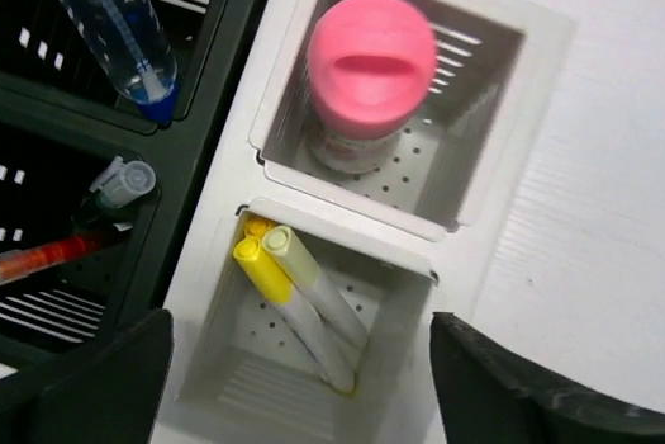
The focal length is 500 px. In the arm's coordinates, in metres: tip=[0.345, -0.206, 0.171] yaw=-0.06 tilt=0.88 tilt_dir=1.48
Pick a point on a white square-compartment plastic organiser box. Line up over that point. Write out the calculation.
White square-compartment plastic organiser box: at (500, 45)
Going straight down, the gripper lands at: (300, 305)
Gap right in the image ≈ 0.076 m
Gap up in the image ≈ 0.100 m
Image right, in the arm's axes = (cos(yaw), sin(yaw)) = (cos(-0.06), sin(-0.06)) = (0.998, -0.060)
Image up, in the arm's axes = (-sin(yaw), cos(yaw)) = (0.060, 0.998)
Move = gap right × image right + gap up × image up = 0.076 × (0.998, -0.060) + 0.100 × (0.060, 0.998) = (0.082, 0.095) m
Target = tip + move = (0.345, -0.206) + (0.082, 0.095) = (0.427, -0.111) m
Distance to move = √(0.082² + 0.095²) = 0.125 m
Lined up before the move (within 0.02 m)? 0.125 ≥ 0.02, so no
